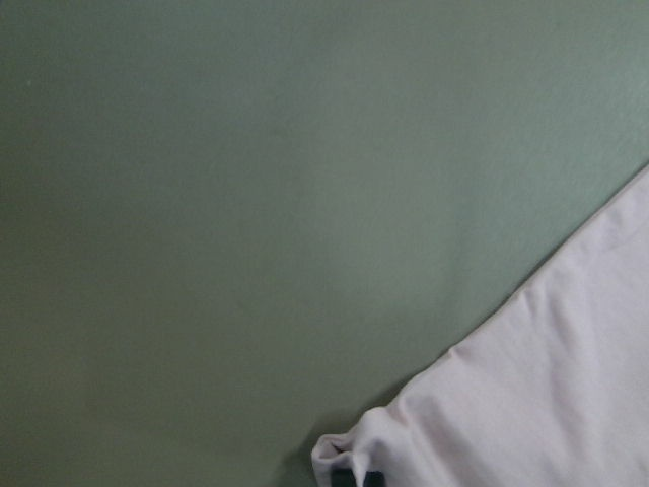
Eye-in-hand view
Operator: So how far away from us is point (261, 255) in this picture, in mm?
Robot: Point (261, 255) lies at roughly 174 millimeters from the camera.
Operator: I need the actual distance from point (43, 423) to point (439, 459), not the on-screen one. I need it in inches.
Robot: The estimated distance from point (439, 459) to point (43, 423) is 5.5 inches.
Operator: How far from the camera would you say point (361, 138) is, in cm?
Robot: In camera coordinates, point (361, 138) has a depth of 18.1 centimeters.
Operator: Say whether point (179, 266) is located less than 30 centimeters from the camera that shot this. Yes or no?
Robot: Yes.
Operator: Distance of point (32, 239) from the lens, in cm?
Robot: The z-distance from the camera to point (32, 239) is 17.3 centimeters.
